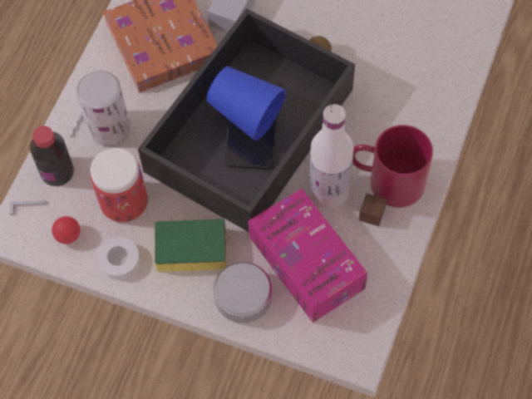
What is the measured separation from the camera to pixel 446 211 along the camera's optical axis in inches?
109.37

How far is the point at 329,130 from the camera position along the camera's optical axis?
5.115 ft

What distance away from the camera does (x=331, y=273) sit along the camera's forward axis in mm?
1624

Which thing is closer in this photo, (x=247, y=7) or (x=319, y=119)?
(x=319, y=119)

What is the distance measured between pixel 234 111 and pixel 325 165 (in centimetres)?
19.1

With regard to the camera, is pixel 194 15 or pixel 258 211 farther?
pixel 194 15

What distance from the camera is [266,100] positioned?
5.603 feet

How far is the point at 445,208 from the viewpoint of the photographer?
278.2 cm

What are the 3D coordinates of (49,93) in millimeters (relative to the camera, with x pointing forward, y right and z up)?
(2949, -558, 273)

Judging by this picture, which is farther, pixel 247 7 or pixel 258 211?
pixel 247 7

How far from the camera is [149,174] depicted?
176.3cm

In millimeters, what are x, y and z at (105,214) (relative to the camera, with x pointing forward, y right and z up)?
(1723, -242, -22)

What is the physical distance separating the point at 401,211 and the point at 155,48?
1.554ft

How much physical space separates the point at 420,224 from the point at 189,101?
402 mm

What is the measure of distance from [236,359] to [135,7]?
1.02 meters

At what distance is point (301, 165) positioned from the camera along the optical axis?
1.77 m

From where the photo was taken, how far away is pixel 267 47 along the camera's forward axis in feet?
6.11
